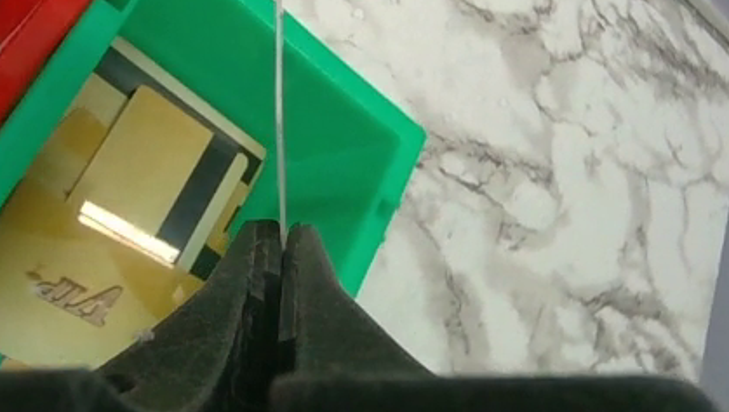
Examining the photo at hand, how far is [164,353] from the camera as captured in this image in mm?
82

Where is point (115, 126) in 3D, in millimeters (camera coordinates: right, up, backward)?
(-92, 30, -273)

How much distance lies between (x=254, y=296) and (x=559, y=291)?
1.151 ft

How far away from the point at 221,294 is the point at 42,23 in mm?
129

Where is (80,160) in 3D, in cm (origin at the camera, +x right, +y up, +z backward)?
(-10.2, 1.6, -26.5)

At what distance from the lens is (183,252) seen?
0.942ft

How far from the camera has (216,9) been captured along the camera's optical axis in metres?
0.236

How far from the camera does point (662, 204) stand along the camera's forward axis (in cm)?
49.5

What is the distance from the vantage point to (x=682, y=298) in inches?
19.66

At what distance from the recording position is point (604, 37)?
47.7cm

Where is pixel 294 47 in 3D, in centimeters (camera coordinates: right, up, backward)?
(-2.3, 5.1, -24.0)

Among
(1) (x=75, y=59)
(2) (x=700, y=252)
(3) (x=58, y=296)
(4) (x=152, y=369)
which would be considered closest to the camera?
(4) (x=152, y=369)

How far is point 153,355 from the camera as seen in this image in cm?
8.2

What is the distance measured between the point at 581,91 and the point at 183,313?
0.401 metres

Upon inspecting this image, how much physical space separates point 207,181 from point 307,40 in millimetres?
81

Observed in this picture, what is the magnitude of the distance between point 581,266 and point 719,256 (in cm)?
14.5

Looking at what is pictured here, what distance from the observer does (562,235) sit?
1.428 ft

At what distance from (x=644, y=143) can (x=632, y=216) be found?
0.167 feet

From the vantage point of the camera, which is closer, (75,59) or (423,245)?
(75,59)

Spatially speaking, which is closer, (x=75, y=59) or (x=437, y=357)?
(x=75, y=59)

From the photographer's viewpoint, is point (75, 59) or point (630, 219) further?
point (630, 219)

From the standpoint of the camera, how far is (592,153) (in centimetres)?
45.8

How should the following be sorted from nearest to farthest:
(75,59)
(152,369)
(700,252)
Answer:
1. (152,369)
2. (75,59)
3. (700,252)
